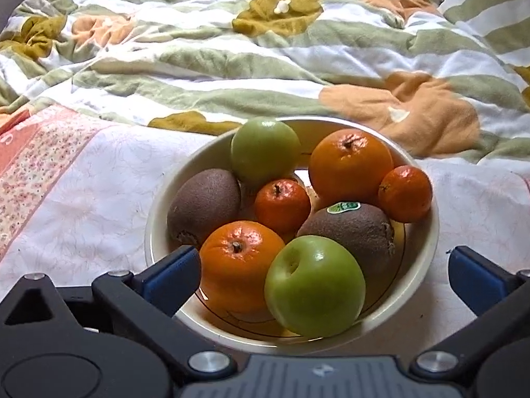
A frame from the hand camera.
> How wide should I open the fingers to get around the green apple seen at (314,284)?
Approximately 0.051 metres
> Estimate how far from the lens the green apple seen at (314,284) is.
Approximately 0.177 metres
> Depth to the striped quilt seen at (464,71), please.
Approximately 0.690 metres
